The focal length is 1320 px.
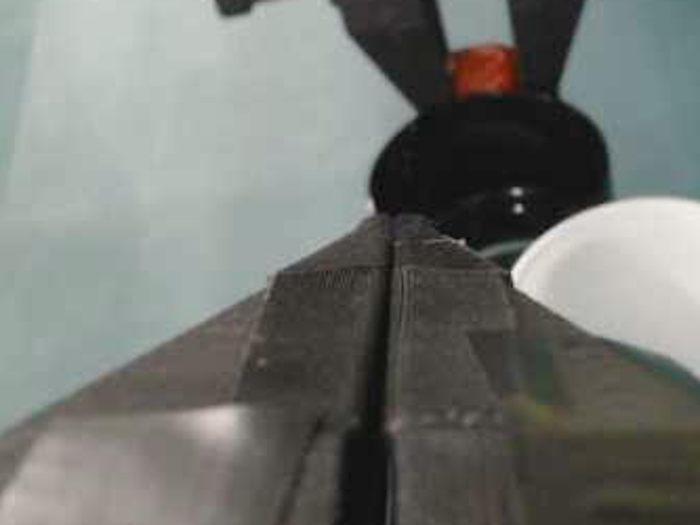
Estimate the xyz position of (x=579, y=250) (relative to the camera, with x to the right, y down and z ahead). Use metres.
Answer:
(0.065, -0.003, 0.370)

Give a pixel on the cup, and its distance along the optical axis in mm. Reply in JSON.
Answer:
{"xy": [667, 299], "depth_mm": 373}

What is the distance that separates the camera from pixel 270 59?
1.809ft

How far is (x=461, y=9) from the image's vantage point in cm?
54.5

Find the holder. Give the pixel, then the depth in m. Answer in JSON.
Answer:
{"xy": [488, 173], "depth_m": 0.438}

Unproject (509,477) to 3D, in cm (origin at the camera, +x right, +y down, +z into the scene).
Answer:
(0.8, 1.1, 6.5)

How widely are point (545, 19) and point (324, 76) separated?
15.7 centimetres

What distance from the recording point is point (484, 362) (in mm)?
82

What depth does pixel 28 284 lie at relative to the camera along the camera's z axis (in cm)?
49.7

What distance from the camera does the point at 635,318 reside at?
14.86 inches

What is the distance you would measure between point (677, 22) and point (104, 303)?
0.24 metres

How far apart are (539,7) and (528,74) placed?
0.04 m

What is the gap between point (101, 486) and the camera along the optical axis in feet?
0.21

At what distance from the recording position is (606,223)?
14.43 inches

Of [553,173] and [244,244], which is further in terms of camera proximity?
[244,244]

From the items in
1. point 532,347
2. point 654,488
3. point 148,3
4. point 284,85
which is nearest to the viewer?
point 654,488

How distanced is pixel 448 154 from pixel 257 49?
0.512 ft

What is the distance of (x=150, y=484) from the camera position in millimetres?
63

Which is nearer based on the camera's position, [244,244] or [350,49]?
[244,244]
